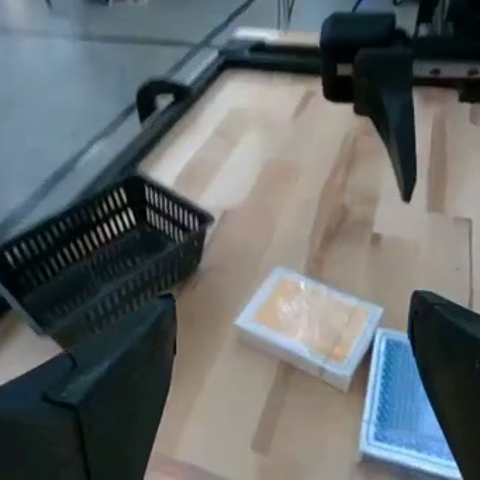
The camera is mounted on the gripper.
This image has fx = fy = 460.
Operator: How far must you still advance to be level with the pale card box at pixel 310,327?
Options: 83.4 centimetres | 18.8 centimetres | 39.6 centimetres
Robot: 18.8 centimetres
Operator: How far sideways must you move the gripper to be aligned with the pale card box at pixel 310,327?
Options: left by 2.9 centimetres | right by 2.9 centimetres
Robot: right by 2.9 centimetres
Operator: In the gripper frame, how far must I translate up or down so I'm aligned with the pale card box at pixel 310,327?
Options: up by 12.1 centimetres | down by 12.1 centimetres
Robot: down by 12.1 centimetres
